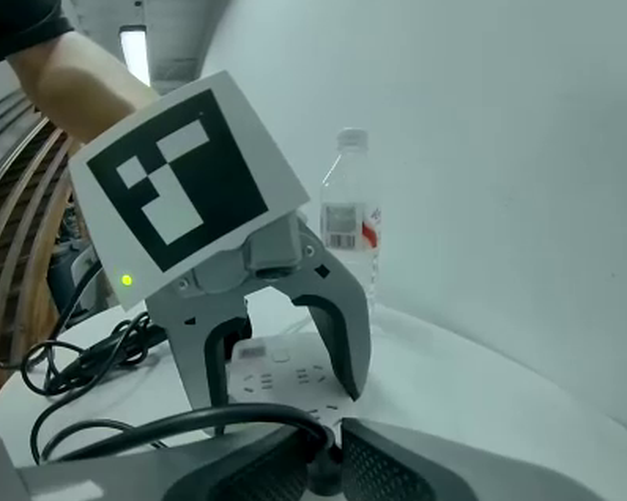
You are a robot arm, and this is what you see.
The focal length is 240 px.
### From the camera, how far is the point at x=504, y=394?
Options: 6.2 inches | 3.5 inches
6.2 inches

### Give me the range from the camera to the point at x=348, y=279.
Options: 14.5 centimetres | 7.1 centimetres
14.5 centimetres

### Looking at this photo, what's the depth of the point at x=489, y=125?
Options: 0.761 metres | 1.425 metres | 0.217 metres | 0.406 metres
0.217 metres

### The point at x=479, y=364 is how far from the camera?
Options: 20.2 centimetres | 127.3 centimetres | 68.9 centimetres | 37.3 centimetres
20.2 centimetres

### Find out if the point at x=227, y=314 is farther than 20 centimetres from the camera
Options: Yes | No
No

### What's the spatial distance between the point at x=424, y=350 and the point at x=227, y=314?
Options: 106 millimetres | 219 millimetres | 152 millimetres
219 millimetres

